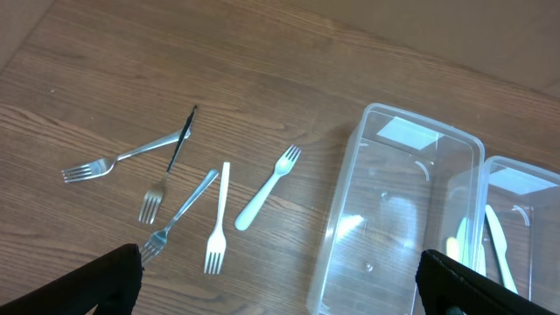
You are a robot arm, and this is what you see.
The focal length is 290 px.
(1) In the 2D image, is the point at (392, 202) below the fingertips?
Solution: No.
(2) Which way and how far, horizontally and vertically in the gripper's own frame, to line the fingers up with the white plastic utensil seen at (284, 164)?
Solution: Right 0.6 cm / down 14.3 cm.
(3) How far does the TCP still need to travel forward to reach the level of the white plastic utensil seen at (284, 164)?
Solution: About 34.4 cm.
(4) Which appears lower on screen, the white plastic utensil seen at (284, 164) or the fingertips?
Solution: The fingertips.
